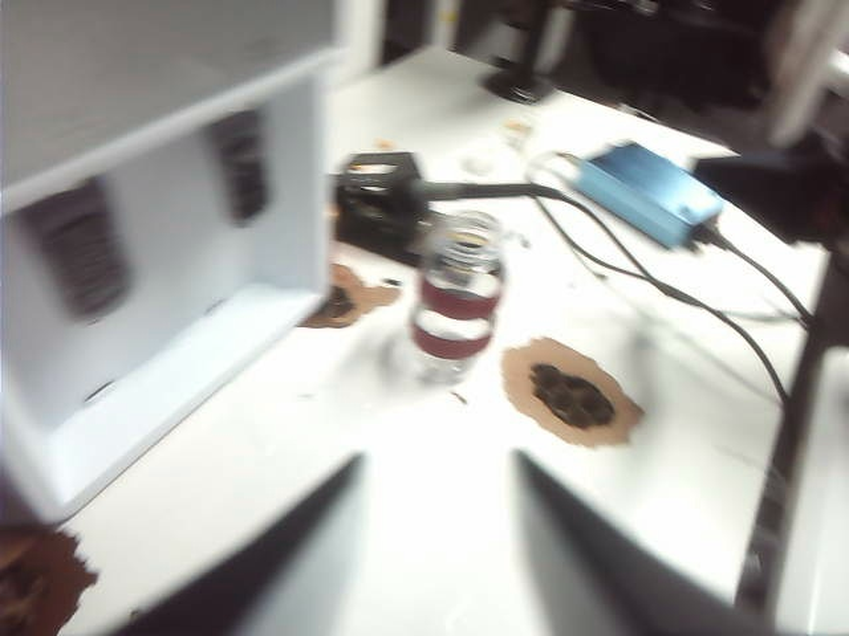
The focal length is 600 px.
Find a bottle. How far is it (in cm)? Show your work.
Pixel: (460, 272)
Opposite edges: (420, 290), (497, 303)
Apparent span = √((497 − 420)² + (303 − 290)²) = 78 px
True span ≈ 5.4 cm
Depth = focal length × true span ÷ apparent span = 600 × 5.4 ÷ 78 = 41.5 cm
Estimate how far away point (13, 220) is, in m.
0.26
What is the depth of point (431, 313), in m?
0.42
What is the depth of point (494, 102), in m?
0.81
